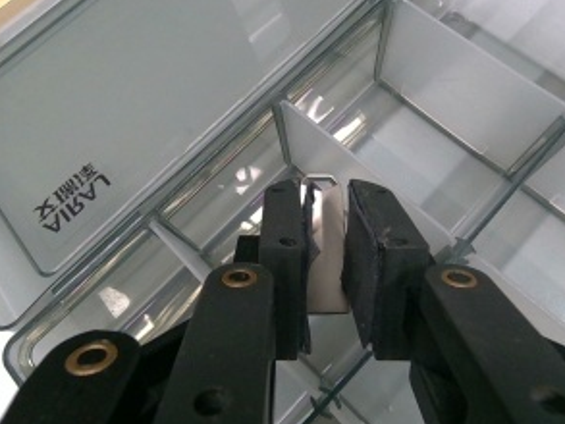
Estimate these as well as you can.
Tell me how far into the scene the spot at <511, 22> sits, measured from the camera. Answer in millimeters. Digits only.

166

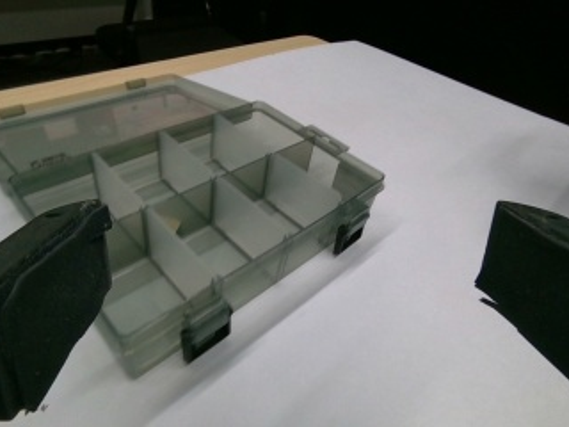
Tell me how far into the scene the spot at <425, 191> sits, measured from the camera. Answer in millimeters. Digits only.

335

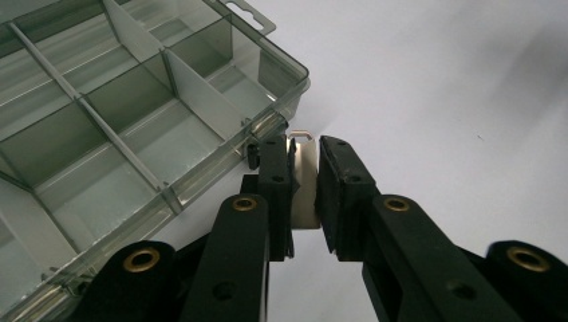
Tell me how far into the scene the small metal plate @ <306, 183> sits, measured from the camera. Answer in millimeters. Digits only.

97

